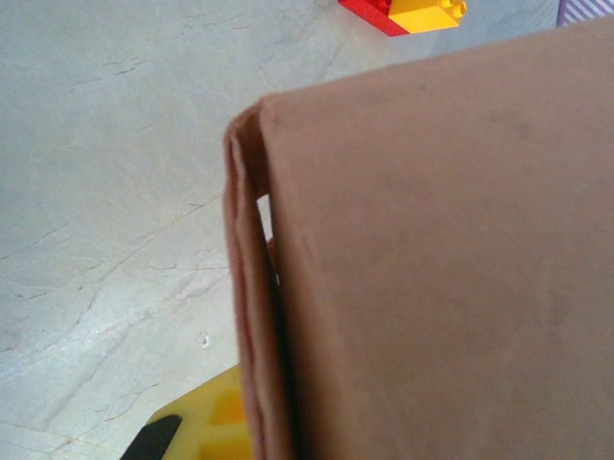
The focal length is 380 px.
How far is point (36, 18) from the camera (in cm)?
15.4
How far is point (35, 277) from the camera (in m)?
0.176
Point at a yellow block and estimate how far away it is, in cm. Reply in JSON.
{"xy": [416, 16], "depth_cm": 25.6}
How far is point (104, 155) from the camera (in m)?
0.183
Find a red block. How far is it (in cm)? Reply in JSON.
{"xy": [376, 16], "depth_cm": 26.6}
